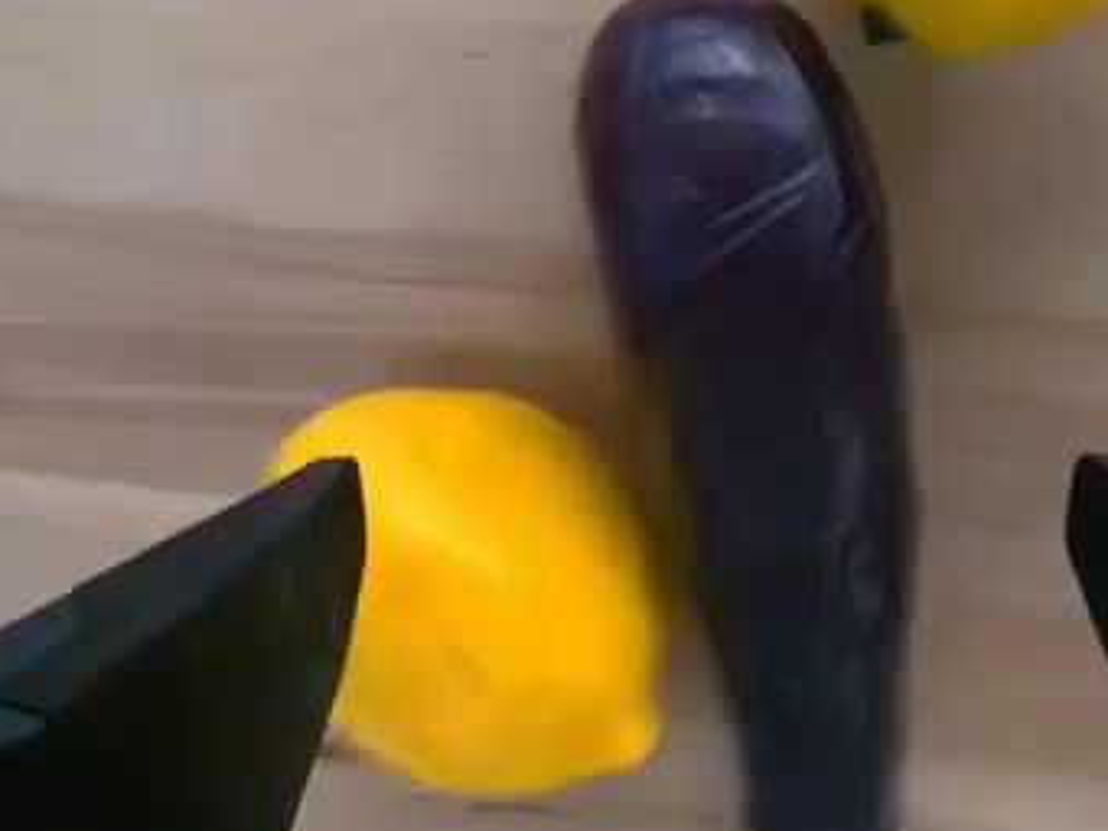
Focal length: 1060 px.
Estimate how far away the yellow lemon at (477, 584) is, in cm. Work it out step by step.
True span ≈ 6.2 cm
Edge pixels: (430, 392), (530, 794)
Span in the image = √((530 − 430)² + (794 − 392)²) = 414 px
Distance = focal length × true span / span in the image = 1060 × 6.2 / 414 = 15.9 cm
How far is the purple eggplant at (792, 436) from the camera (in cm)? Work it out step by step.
True span ≈ 3.2 cm
Edge pixels: (675, 462), (904, 412)
Span in the image = √((904 − 675)² + (462 − 412)²) = 234 px
Distance = focal length × true span / span in the image = 1060 × 3.2 / 234 = 14.5 cm
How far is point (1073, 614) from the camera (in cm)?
17.9
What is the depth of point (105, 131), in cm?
18.5
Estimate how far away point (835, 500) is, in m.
0.145
